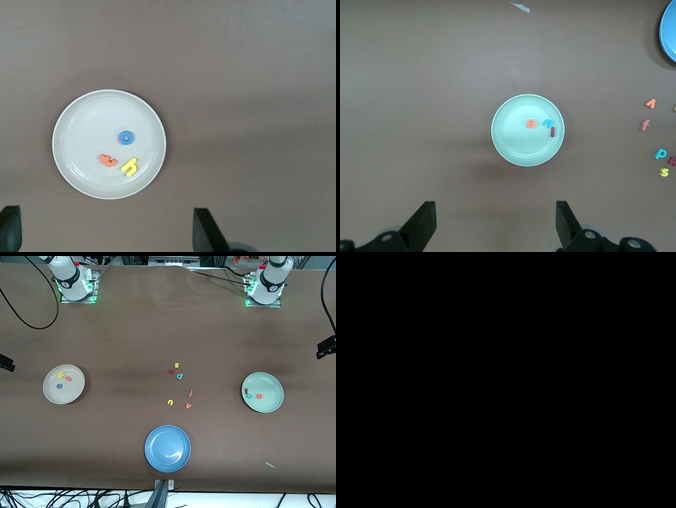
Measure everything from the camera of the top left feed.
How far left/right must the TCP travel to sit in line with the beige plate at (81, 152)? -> Left by 7.2 centimeters
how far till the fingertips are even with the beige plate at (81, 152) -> 36.6 centimeters
